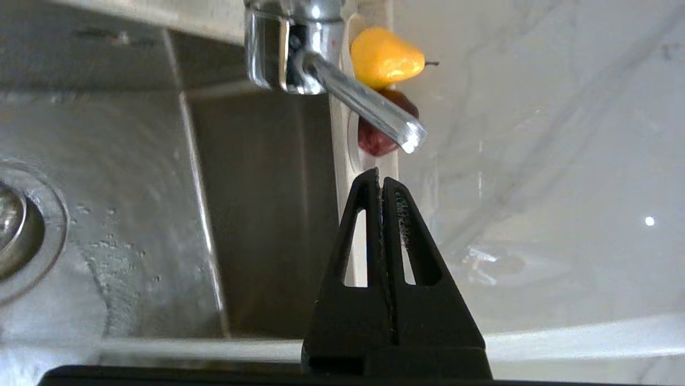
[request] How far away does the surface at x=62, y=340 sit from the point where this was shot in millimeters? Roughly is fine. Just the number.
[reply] 319
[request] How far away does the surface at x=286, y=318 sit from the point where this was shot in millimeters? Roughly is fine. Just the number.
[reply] 517
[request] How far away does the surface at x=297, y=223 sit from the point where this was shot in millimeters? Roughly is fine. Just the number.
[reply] 480
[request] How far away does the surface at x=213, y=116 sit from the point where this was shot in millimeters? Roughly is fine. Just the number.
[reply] 467
